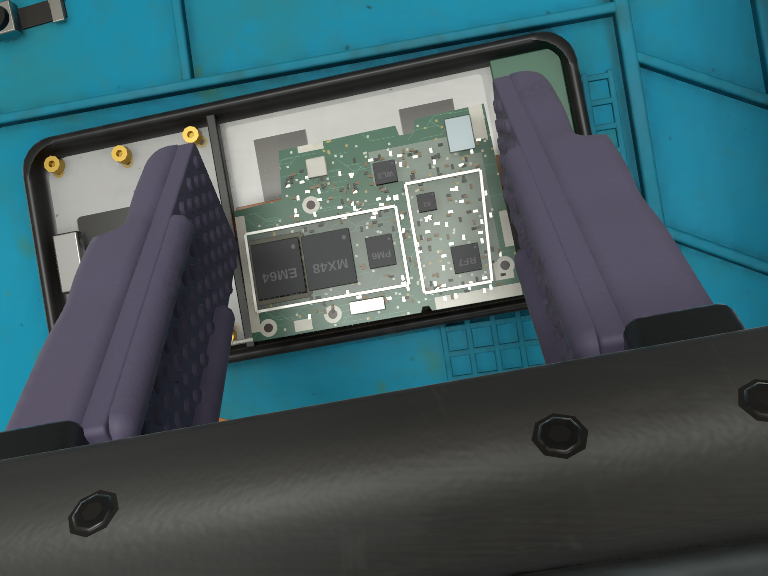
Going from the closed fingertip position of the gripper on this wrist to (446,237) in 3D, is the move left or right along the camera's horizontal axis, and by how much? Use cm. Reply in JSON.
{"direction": "right", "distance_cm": 2.0}

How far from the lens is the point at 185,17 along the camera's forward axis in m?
0.192

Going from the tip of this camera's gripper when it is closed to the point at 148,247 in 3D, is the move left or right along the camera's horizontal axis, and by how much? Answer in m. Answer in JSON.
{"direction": "left", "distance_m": 0.033}

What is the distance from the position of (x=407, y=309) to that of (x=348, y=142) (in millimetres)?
41

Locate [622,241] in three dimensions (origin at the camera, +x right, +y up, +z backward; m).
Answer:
(0.032, 0.006, -0.093)

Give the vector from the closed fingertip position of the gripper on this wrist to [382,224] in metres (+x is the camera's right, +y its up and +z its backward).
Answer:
(0.006, -0.011, -0.007)

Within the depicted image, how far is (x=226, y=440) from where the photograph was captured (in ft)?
0.226

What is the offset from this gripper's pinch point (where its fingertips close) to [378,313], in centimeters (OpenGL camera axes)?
(0.5, -3.1, -0.6)

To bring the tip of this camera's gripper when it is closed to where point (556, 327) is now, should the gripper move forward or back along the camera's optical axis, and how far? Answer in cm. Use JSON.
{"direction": "back", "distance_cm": 3.9}

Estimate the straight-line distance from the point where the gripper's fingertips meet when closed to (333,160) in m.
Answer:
0.012

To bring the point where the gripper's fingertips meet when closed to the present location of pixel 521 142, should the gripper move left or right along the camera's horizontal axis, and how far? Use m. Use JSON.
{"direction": "right", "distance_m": 0.029}

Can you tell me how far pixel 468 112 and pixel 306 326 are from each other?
0.060 meters

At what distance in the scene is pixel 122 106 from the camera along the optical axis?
194 mm

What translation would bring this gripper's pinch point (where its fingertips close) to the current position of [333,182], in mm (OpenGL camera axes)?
(-5, -2, -10)

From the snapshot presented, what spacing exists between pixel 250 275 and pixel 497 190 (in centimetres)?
5.9

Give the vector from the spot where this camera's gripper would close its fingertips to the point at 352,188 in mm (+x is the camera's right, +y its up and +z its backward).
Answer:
(-1, -3, -9)

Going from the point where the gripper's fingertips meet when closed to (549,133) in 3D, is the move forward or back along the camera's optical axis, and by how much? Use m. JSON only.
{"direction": "back", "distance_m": 0.033}

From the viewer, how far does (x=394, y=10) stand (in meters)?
0.187

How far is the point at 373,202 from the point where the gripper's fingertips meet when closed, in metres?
0.011

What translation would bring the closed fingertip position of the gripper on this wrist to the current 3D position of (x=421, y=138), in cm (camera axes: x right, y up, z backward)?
(1.5, 0.8, -0.8)
